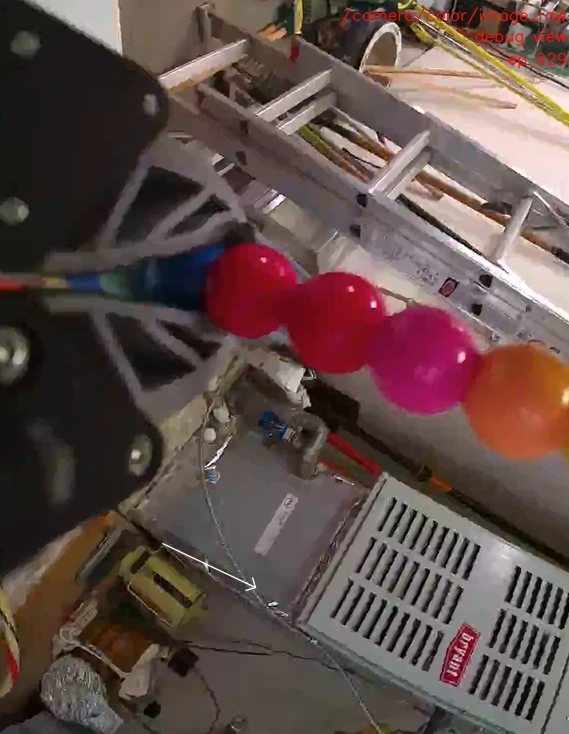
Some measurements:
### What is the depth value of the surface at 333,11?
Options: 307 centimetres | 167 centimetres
167 centimetres

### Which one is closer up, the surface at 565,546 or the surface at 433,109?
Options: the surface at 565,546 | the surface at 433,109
the surface at 565,546

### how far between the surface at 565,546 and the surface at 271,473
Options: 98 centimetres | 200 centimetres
98 centimetres

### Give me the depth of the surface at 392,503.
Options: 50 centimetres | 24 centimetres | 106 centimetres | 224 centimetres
106 centimetres

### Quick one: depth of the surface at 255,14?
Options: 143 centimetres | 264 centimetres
143 centimetres

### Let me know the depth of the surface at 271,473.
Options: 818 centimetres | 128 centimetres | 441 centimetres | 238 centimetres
128 centimetres

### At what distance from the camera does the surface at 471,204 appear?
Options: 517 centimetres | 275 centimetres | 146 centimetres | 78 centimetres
146 centimetres

